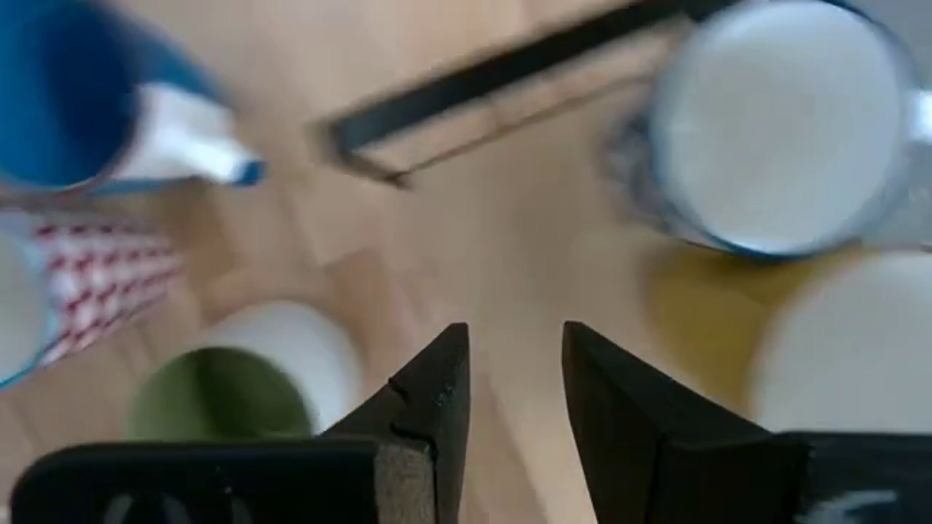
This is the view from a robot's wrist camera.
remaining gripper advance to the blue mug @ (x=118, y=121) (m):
0.176
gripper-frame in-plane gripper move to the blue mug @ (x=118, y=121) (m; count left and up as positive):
(+0.210, +0.039)
